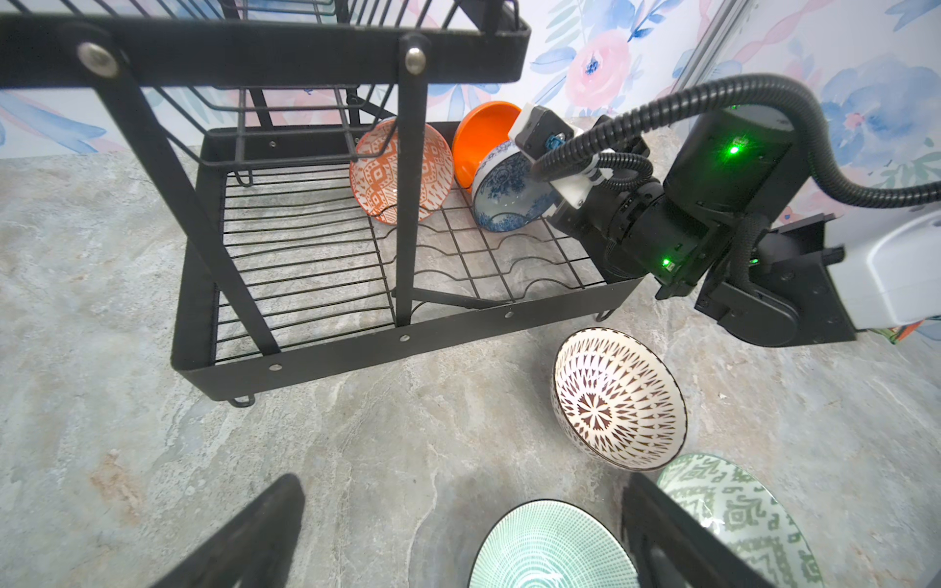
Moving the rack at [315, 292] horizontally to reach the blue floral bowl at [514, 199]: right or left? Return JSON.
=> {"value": "right"}
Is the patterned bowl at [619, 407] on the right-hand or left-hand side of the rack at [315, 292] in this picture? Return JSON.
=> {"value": "right"}
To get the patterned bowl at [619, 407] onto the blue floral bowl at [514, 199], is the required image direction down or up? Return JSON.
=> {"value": "up"}
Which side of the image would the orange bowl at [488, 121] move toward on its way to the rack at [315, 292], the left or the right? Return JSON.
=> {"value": "left"}
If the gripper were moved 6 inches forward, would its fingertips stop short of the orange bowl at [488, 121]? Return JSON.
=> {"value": true}
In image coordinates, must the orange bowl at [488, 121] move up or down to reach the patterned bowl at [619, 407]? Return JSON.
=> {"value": "down"}
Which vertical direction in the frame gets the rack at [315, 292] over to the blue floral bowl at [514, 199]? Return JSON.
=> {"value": "up"}
